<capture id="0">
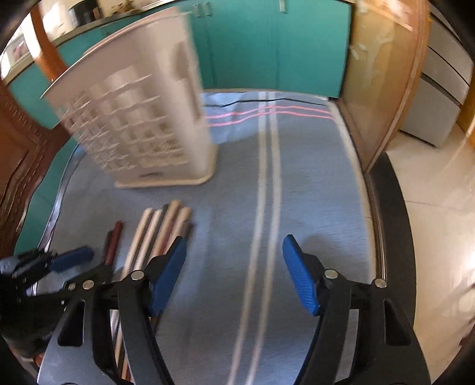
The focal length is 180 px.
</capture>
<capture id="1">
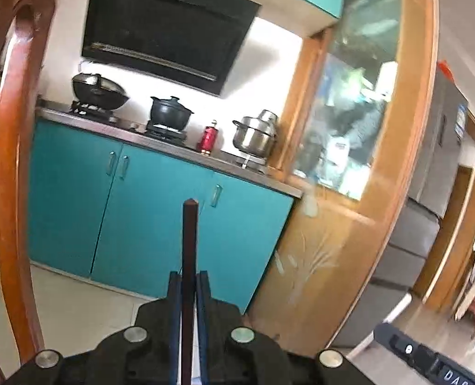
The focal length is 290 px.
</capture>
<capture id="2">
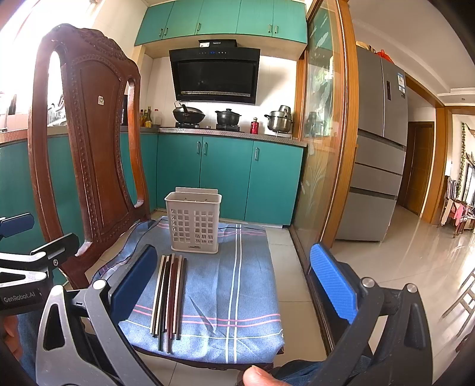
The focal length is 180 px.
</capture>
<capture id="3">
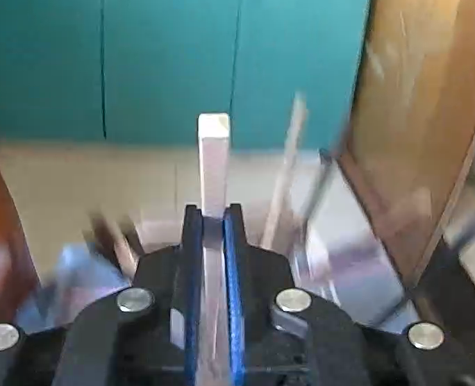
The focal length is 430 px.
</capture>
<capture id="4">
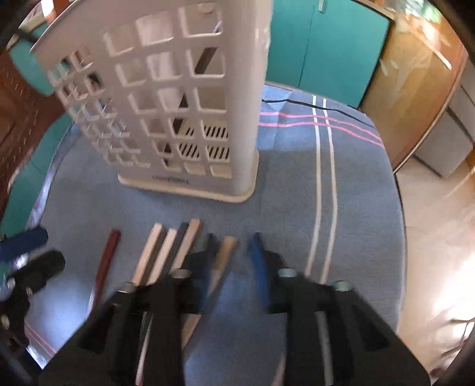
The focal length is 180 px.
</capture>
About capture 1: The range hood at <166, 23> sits one hundred thirty centimetres from the camera.
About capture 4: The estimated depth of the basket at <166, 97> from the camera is seven centimetres.
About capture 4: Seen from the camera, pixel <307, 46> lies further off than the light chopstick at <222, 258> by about sixty centimetres.
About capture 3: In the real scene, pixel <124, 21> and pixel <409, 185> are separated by ninety-five centimetres, point to point.
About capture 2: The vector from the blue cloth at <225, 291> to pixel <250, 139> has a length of one hundred twenty-six centimetres.
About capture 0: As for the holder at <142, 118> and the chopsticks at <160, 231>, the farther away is the chopsticks.
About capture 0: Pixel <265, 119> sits twenty centimetres from the camera.
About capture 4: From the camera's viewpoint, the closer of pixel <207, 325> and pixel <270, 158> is pixel <207, 325>.
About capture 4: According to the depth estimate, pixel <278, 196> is fourteen centimetres from the camera.
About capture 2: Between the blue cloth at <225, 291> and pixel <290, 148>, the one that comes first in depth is the blue cloth at <225, 291>.
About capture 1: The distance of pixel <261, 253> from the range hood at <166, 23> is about one hundred thirty-one centimetres.
